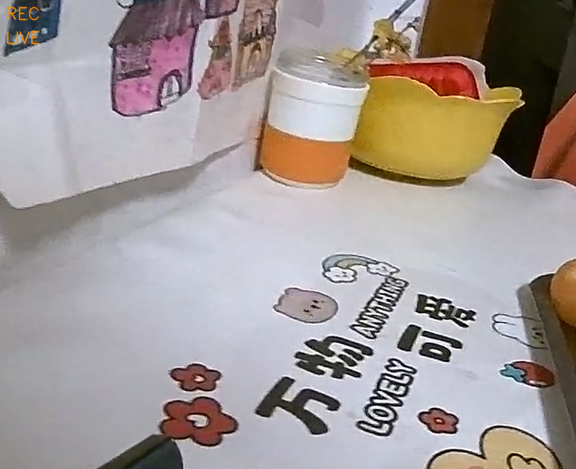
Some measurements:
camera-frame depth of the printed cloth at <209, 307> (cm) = 34.7
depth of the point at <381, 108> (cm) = 59.5
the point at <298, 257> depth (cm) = 42.8
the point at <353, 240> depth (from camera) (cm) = 47.4
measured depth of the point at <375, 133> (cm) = 61.5
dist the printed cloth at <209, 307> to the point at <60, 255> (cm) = 9.4
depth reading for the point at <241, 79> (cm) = 50.3
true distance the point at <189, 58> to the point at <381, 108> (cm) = 23.4
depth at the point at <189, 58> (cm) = 41.6
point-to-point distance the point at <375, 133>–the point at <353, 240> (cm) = 17.6
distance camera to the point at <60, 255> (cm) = 35.9
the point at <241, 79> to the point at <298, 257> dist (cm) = 16.1
